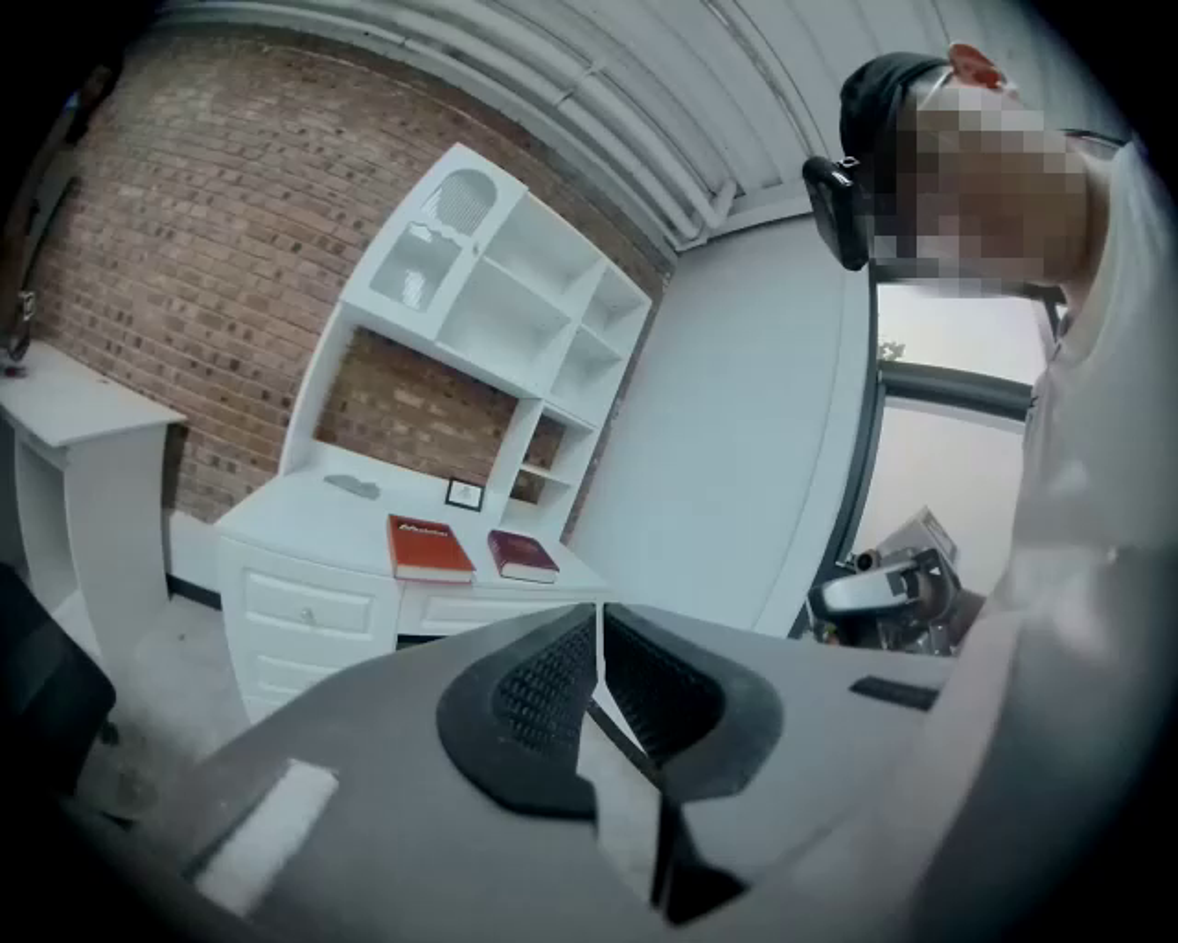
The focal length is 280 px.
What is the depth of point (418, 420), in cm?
99.0
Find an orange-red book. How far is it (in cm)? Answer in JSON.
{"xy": [427, 547], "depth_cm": 56.0}
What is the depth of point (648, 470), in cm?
133.5
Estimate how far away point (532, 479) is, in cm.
135.2
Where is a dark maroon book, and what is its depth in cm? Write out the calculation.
Position in the image: (525, 555)
Edge pixels: (491, 552), (554, 562)
Apparent span = sqrt((554 - 491)^2 + (562 - 552)^2) = 64 px
Real span: about 17.7 cm
Distance from the camera = focal length * real span / apparent span = 280 * 17.7 / 64 = 77.4 cm
